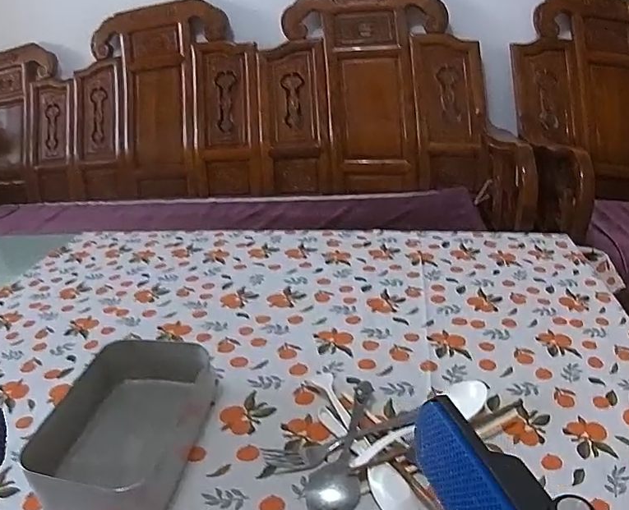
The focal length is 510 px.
From the metal spoon at pixel 335,492 to the spot at 529,20 it is 1.55 metres.
From the spot at 465,6 to the spot at 452,227 it is 0.75 metres.
From the spot at 469,177 to the spot at 473,365 it is 1.05 metres.
From the spot at 386,433 to the spot at 608,5 it is 1.56 metres.
